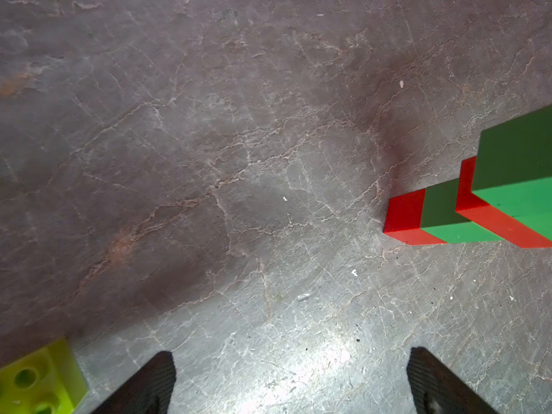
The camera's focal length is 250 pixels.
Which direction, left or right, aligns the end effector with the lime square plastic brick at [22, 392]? left
